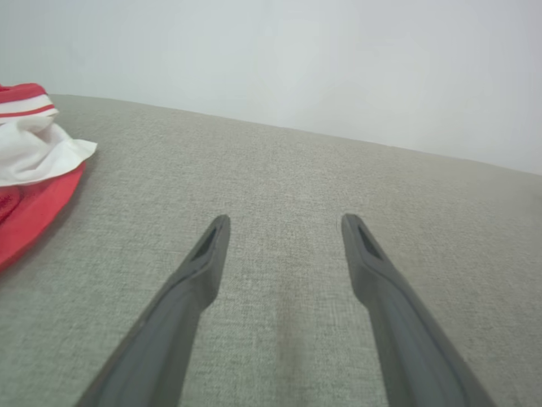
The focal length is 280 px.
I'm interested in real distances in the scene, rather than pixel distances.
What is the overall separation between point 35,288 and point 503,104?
75.8 cm

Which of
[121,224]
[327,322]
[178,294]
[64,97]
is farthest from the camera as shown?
[64,97]

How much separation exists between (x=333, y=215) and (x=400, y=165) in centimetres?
16.7

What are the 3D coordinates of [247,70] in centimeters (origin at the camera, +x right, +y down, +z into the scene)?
(-4.1, -23.8, 50.0)

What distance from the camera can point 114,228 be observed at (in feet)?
0.591

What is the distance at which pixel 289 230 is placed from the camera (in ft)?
0.662

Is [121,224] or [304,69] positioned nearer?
[121,224]

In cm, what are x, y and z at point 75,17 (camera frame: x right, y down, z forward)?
(-31.6, -30.1, 45.0)

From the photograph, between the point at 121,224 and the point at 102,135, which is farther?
the point at 102,135

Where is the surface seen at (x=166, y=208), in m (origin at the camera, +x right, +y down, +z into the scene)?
(-0.075, 0.004, 0.201)

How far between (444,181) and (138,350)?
360 millimetres

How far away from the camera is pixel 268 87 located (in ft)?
1.696

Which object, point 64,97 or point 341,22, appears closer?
point 64,97

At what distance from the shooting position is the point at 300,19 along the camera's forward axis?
458mm

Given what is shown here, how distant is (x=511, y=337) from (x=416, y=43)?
0.497 metres

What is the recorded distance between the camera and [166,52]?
48.3cm

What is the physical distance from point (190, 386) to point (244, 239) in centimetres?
9.2

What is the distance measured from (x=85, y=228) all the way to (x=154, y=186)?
0.058 m

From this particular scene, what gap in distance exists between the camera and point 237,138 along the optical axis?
0.317 metres

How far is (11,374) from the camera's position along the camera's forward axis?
0.114 metres

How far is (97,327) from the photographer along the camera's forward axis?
13.3 cm

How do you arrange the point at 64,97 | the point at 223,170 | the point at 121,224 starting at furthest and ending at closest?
the point at 64,97 → the point at 223,170 → the point at 121,224

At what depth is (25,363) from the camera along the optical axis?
117 mm
